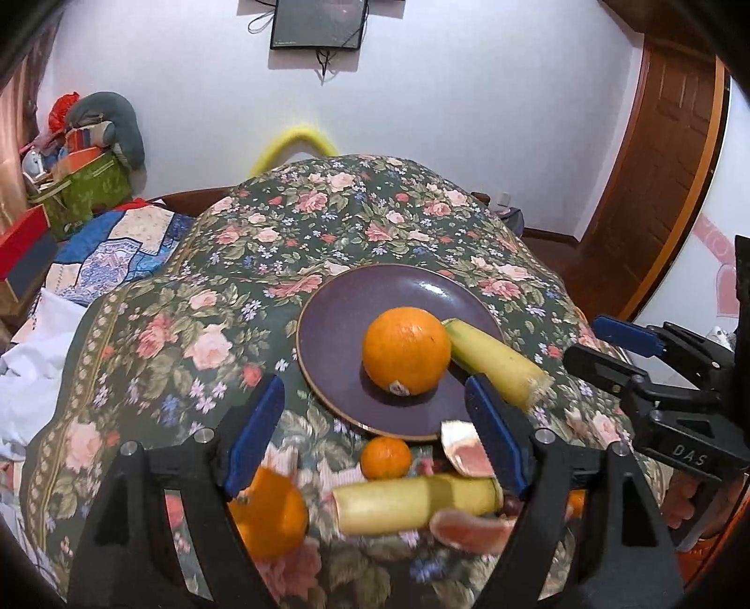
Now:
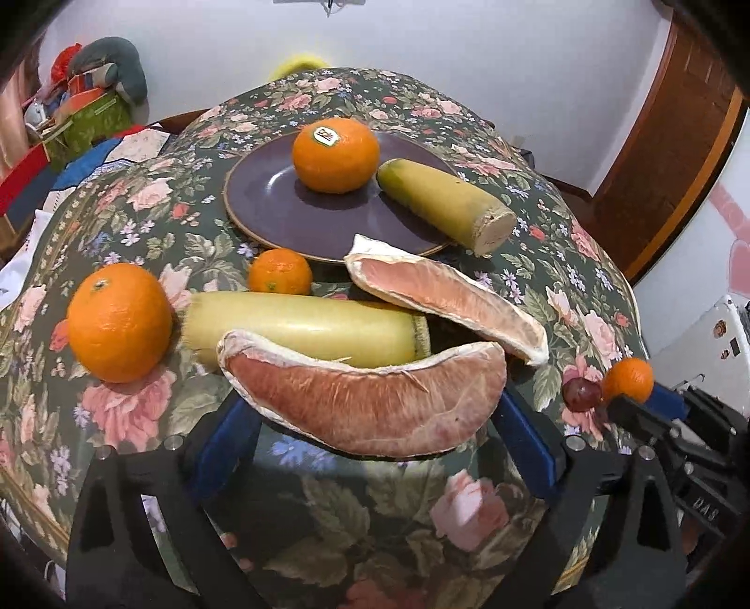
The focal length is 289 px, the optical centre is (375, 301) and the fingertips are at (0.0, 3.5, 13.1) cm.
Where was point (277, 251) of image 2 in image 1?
[384, 439]
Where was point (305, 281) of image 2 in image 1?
[408, 462]
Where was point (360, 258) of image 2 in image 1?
[455, 450]
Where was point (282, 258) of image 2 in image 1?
[391, 449]
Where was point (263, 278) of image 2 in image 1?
[379, 466]
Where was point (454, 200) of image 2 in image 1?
[514, 378]
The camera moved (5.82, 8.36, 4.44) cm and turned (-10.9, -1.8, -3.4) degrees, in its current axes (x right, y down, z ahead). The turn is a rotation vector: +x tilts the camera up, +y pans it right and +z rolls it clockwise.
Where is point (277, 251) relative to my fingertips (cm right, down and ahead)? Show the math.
In image 1: (384, 439)
Lens distortion: too large to triangulate
Estimated depth ≈ 14.0 cm
Right of the camera ≈ -5.0 cm
Down from the camera ≈ -2.6 cm
Offset = (right, down, depth) - fingertips = (-5.0, -2.6, 14.0) - (0.0, 3.5, 13.1) = (-5.0, -6.1, 0.9) cm
Between the fingers? no
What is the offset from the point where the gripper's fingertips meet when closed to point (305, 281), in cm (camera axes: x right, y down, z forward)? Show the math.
In image 1: (408, 462)
Lens distortion: too large to triangulate
Estimated depth ≈ 14.1 cm
Right of the camera = (x - centre x) · depth / focal length = (305 - 375) · 14.1 / 289 = -3.4 cm
Down from the camera = (y - centre y) · depth / focal length = (281 - 301) · 14.1 / 289 = -1.0 cm
Offset = (right, down, depth) - fingertips = (-3.4, -1.0, 14.1) - (0.0, 3.5, 13.1) = (-3.4, -4.5, 1.0) cm
Between the fingers? no
